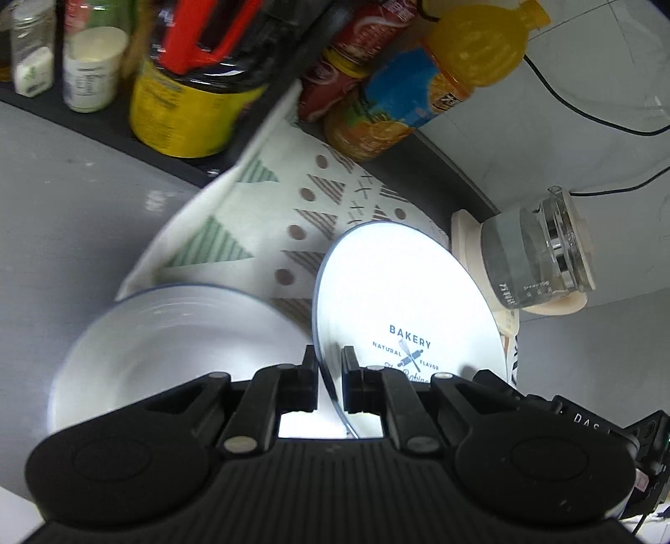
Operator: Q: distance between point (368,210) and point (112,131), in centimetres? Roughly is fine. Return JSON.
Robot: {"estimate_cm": 29}
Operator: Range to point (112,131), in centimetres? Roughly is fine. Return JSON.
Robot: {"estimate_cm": 19}
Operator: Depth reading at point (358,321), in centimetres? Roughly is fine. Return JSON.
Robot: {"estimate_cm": 18}
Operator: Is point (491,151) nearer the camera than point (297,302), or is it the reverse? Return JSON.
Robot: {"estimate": "point (297,302)"}
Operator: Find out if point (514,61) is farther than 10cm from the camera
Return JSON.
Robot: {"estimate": true}
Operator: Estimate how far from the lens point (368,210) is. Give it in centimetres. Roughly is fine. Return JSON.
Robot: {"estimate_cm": 36}
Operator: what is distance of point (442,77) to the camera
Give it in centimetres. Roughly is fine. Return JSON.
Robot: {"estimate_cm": 23}
